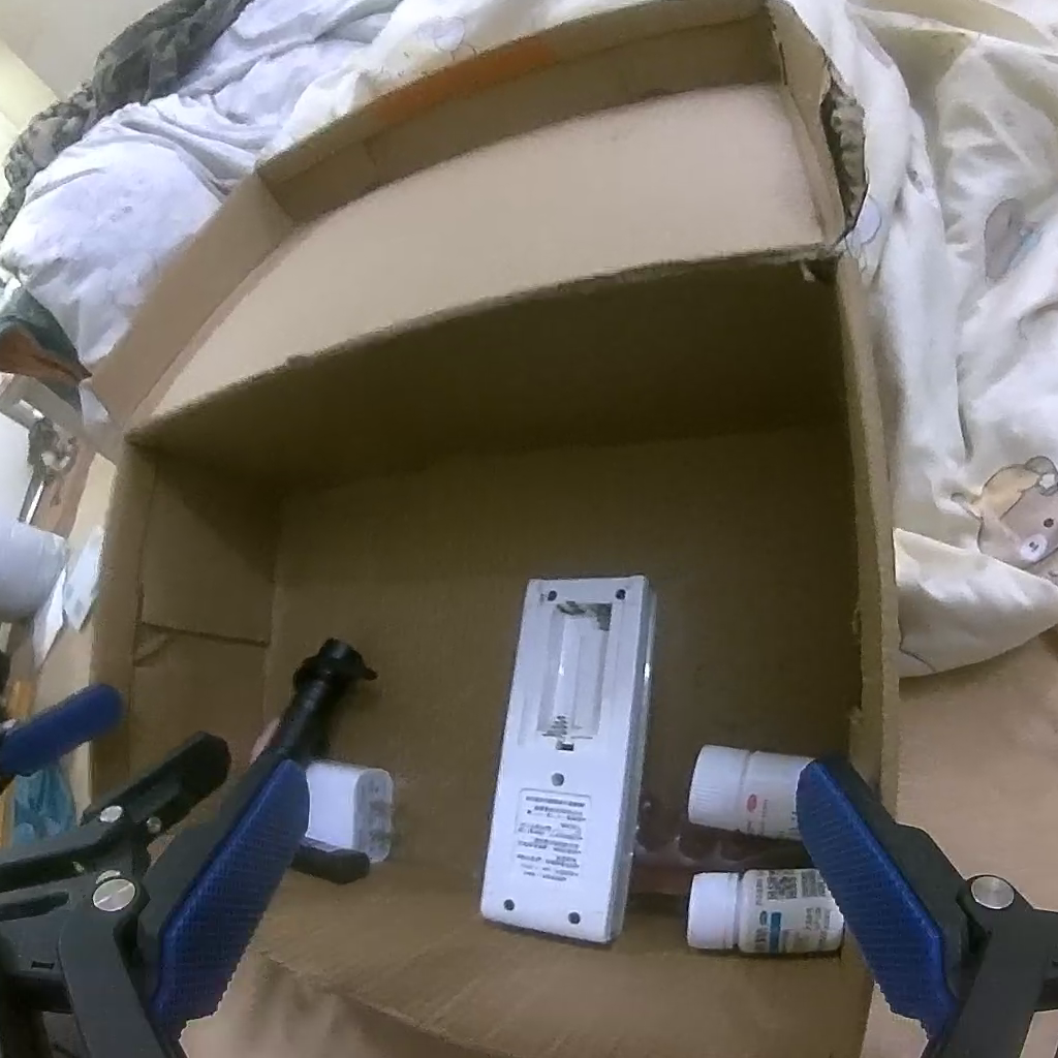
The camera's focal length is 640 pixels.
Sweeping your eyes right to left across the picture, which one do you see second, the white remote or the white plug charger?
the white plug charger

Suppose a bug flipped the camera feed horizontally. Would the white plug charger then show up to the right or left of the white remote?
right

